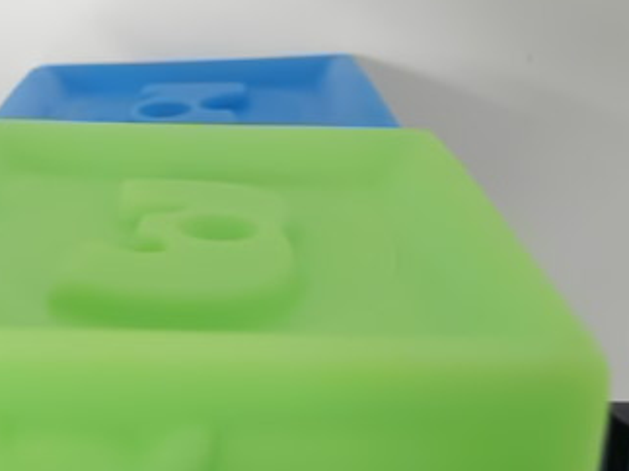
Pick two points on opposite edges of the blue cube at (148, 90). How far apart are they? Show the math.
Real size ≈ 5.5 cm
Endpoints: (14, 90), (376, 90)
Size in the image = 376 - 14 = 362 px
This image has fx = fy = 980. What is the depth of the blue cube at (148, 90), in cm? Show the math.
Depth = focal length · real size / size in the image = 980 · 5.5 / 362 = 14.9 cm
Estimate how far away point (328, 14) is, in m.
0.16
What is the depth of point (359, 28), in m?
0.16
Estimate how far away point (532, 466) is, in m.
0.07
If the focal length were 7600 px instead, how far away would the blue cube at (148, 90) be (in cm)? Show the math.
Depth = focal length · real size / size in the image = 7600 · 5.5 / 362 = 115.5 cm
